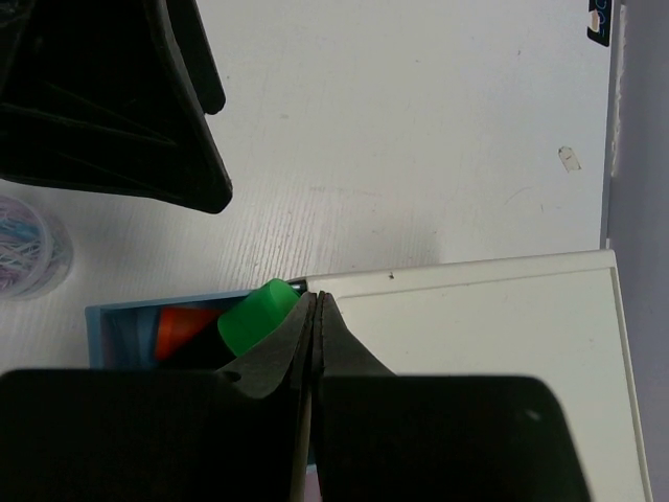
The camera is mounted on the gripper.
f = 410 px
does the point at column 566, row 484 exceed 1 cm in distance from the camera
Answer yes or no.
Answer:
Yes
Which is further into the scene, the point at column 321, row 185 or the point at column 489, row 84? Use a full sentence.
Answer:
For the point at column 321, row 185 versus the point at column 489, row 84, the deeper object is the point at column 489, row 84.
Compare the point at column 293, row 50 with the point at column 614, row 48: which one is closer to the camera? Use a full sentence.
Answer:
Of the point at column 293, row 50 and the point at column 614, row 48, the lower depth value goes to the point at column 293, row 50.
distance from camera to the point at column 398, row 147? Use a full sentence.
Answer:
The estimated depth of the point at column 398, row 147 from the camera is 36.6 cm.
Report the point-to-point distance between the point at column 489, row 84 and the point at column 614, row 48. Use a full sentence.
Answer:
The straight-line distance between the point at column 489, row 84 and the point at column 614, row 48 is 21.2 cm.
